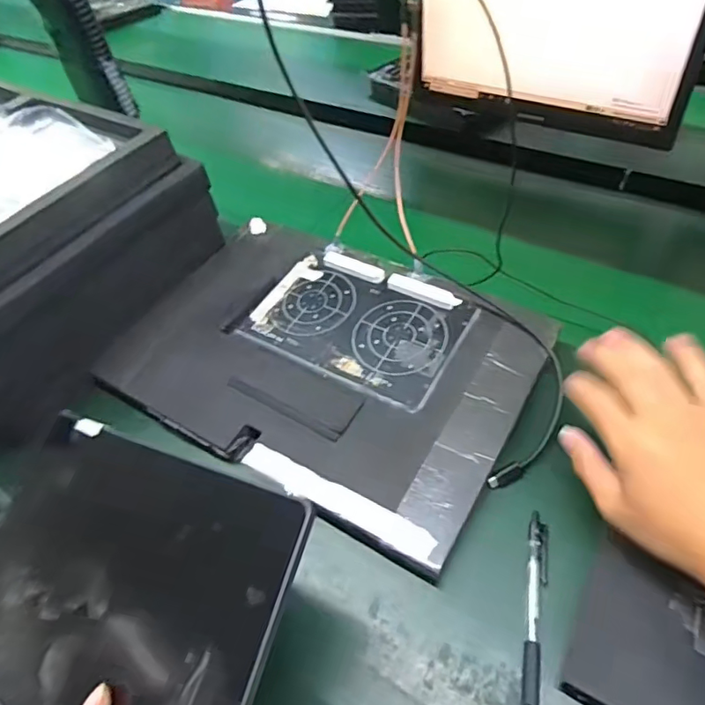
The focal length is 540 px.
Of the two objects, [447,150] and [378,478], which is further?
[447,150]

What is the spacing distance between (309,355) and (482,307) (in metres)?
0.18

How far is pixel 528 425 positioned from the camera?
46.0 centimetres

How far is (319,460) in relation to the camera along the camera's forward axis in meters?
0.46

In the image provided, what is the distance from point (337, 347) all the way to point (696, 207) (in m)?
0.52

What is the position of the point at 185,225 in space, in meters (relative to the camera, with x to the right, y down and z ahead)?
(-0.174, -0.135, 0.568)

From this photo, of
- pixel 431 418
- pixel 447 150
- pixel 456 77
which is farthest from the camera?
pixel 447 150

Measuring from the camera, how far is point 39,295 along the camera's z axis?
18.60 inches

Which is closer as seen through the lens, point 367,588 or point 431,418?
point 367,588

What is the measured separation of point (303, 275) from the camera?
58.6 cm

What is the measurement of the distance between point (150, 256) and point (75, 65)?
0.25m

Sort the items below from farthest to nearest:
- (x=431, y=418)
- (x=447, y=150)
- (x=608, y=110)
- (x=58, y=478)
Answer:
(x=447, y=150) → (x=608, y=110) → (x=431, y=418) → (x=58, y=478)

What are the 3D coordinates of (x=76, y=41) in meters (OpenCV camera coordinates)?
(-0.297, -0.336, 0.575)

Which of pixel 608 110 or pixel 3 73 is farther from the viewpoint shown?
pixel 3 73

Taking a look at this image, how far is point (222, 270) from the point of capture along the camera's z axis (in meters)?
0.60

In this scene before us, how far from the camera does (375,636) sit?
0.39m

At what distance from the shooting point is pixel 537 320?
508 mm

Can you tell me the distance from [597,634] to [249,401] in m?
0.32

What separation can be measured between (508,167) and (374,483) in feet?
1.86

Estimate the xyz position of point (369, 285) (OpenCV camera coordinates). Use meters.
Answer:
(0.019, -0.072, 0.561)

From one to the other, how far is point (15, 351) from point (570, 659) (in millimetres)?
488

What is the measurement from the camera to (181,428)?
1.626ft

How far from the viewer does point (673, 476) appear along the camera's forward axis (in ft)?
1.07
